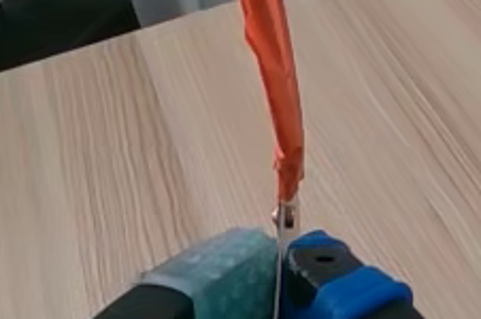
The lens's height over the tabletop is 15.2 in.
